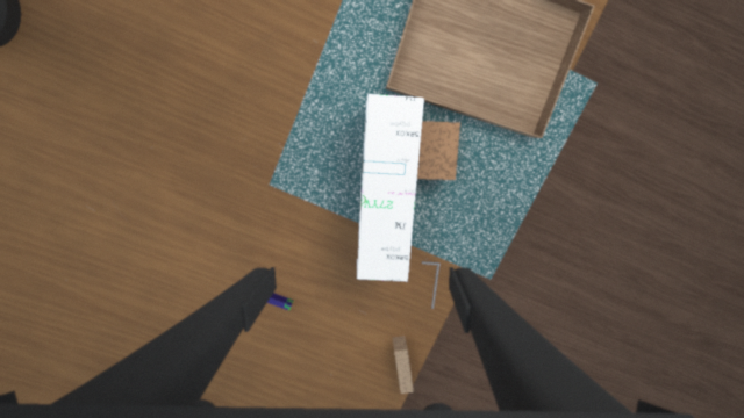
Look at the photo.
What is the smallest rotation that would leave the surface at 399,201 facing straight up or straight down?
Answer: about 0°
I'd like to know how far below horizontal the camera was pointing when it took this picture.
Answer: about 78°
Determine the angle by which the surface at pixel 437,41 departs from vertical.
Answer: about 90°
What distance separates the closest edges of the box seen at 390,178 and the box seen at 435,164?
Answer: about 0.5 cm
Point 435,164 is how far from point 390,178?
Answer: about 8.9 cm
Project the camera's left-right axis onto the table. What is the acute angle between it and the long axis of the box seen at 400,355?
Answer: about 82°
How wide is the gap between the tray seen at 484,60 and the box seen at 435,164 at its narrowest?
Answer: about 1.4 cm
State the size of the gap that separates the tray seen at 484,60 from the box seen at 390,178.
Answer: about 1.0 cm
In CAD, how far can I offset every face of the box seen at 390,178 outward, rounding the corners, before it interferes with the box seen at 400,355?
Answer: about 13.1 cm
